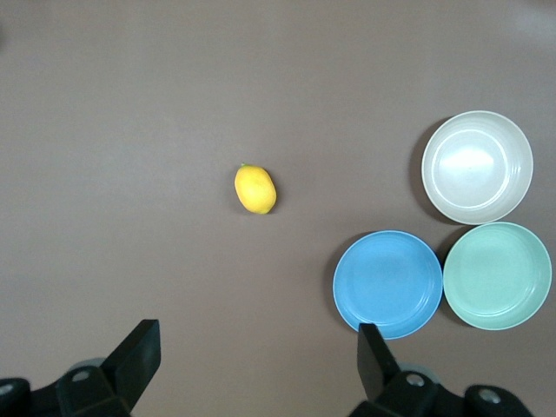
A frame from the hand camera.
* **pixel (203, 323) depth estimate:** 61.8cm
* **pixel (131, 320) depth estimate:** 61.5cm
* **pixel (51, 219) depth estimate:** 60.2cm
